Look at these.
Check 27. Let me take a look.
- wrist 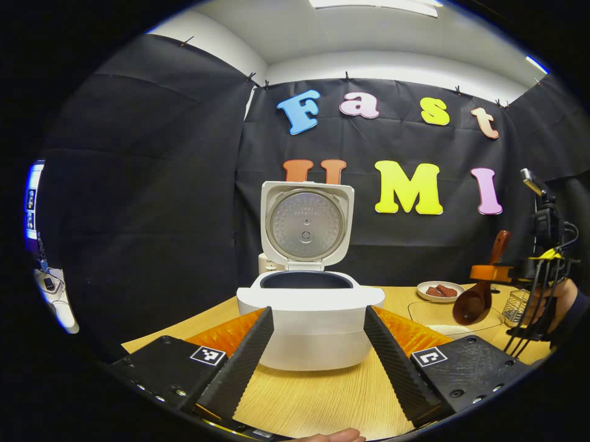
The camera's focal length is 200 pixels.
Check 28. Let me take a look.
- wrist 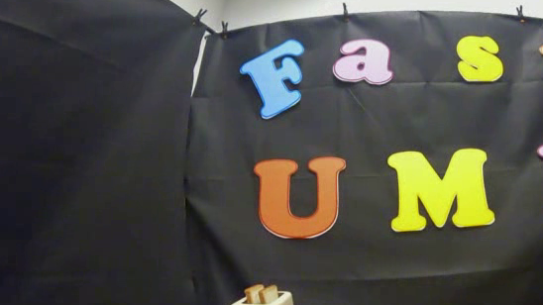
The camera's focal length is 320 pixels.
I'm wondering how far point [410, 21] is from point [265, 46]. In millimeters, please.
Around 572 millimetres, point to point.
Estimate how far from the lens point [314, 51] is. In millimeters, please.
Around 1134 millimetres.
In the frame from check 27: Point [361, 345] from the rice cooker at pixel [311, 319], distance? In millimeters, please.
Best guess: 105 millimetres.
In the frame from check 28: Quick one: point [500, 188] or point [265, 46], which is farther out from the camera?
Point [265, 46], I'd say.
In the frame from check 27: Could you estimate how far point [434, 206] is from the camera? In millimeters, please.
It's roughly 723 millimetres from the lens.
